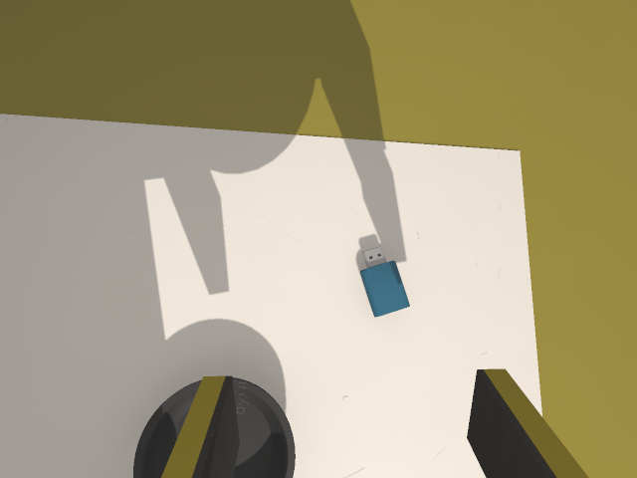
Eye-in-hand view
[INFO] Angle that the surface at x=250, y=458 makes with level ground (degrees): 0
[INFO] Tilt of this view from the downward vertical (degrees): 12
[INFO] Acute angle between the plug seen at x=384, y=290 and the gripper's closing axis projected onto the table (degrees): 74
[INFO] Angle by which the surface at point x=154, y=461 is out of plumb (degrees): 31
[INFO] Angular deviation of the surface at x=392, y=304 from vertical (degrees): 90
